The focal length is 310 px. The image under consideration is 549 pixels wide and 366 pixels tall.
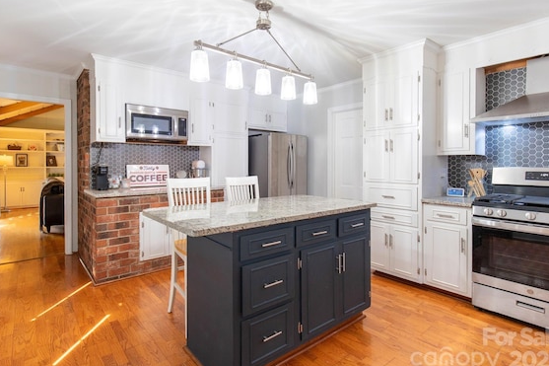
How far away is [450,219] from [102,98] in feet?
12.0

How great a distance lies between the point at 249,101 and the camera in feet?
15.4

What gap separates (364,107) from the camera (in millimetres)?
3421

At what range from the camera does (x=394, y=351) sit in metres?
2.03

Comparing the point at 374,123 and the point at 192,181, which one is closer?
the point at 192,181

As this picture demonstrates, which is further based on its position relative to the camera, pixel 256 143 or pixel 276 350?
pixel 256 143

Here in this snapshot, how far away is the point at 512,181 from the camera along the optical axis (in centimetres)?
281

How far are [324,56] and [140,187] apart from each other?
2702mm

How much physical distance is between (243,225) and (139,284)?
6.99 feet

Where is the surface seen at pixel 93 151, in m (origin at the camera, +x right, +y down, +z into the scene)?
(-2.14, -0.37, 3.57)

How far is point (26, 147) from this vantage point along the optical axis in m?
7.88

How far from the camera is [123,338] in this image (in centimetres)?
215

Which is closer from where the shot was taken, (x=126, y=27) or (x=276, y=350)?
(x=276, y=350)

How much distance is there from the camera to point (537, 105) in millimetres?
2465

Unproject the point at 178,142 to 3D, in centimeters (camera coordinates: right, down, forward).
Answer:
(-122, -52, 389)

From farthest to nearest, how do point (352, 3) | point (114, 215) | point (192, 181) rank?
point (114, 215)
point (192, 181)
point (352, 3)

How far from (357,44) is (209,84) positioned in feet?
6.56

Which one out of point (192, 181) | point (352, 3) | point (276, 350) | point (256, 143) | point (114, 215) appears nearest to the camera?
point (276, 350)

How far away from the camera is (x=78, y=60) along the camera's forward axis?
334 cm

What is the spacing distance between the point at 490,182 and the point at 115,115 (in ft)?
12.9

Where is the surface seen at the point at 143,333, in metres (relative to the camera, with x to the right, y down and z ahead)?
(-0.94, 1.08, 2.21)

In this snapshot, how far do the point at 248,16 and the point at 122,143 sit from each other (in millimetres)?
2256

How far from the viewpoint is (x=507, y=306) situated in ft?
7.95
